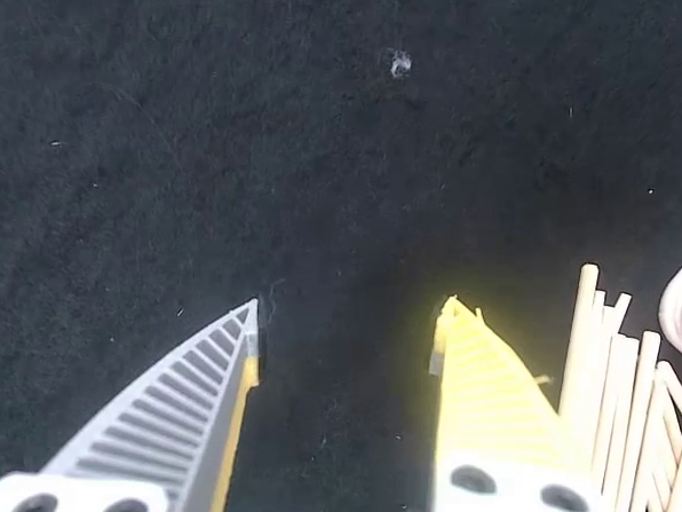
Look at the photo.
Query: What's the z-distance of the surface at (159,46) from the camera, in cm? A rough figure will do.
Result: 18
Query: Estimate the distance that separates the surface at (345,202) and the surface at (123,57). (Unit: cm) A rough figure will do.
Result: 9
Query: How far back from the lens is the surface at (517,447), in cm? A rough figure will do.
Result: 9
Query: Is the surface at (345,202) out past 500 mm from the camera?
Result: no
